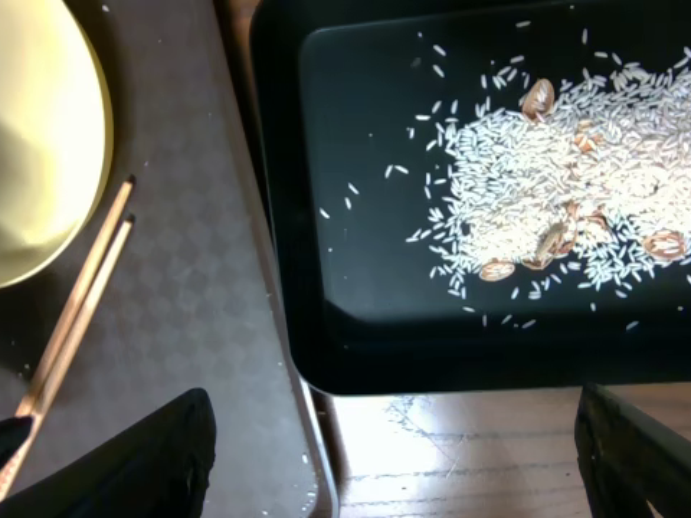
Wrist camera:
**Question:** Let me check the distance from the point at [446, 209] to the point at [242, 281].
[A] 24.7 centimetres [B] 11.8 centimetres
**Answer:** B

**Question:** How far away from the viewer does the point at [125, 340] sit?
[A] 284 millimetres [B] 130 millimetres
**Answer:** A

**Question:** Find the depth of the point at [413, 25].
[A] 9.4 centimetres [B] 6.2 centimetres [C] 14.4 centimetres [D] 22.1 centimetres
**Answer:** D

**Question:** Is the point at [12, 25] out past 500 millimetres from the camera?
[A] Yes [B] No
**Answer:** B

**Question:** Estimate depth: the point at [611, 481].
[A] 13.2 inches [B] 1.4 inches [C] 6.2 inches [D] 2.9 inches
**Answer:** D

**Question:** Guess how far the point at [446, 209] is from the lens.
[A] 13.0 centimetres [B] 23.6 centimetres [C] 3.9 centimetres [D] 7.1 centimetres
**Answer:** B

